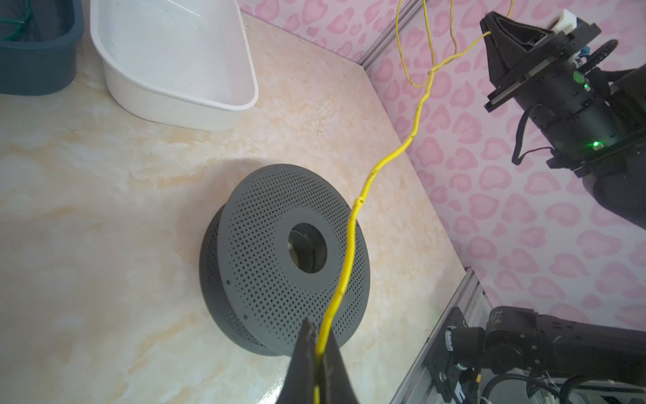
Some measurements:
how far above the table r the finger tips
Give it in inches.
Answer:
7.1 inches
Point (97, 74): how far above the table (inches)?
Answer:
0.0 inches
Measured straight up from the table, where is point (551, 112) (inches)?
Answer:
11.4 inches
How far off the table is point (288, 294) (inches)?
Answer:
2.6 inches
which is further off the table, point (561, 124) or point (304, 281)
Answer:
point (561, 124)
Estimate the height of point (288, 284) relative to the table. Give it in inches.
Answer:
2.6 inches
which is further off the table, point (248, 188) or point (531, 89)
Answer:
point (531, 89)
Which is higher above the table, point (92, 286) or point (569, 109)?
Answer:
point (569, 109)
